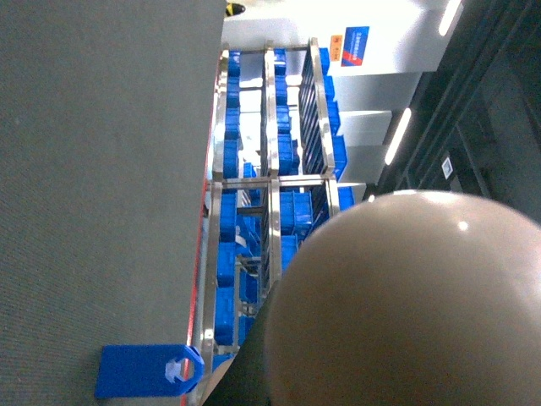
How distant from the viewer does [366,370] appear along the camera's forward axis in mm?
68

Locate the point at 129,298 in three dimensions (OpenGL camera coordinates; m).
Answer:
(-0.179, -0.106, -0.417)

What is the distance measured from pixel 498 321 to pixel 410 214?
0.028 meters

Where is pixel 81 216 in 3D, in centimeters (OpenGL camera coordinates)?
(-17.9, -0.5, -31.4)

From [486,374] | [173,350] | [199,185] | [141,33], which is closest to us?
[486,374]

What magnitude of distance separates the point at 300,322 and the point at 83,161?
0.309m

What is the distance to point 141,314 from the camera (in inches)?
17.91

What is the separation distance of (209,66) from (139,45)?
1.449 ft

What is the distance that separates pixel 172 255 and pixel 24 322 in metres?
0.346

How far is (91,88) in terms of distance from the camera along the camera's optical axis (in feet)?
1.082

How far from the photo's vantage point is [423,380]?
0.064 metres

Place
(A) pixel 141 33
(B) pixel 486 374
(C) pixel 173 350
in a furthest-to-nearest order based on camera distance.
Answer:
(A) pixel 141 33 > (C) pixel 173 350 > (B) pixel 486 374

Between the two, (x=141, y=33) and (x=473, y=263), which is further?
(x=141, y=33)

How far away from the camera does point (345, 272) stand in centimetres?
7.6

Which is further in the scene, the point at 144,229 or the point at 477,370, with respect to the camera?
the point at 144,229

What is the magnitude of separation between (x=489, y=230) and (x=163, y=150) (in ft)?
1.741

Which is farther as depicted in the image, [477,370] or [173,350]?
[173,350]

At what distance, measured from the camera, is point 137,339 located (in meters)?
0.443

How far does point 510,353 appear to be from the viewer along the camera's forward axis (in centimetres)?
6.3

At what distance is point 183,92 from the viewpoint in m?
0.657

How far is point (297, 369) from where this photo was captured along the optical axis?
0.075 m

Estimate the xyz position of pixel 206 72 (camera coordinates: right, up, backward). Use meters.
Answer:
(-0.171, 0.342, -0.834)

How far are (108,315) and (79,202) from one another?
13.2cm
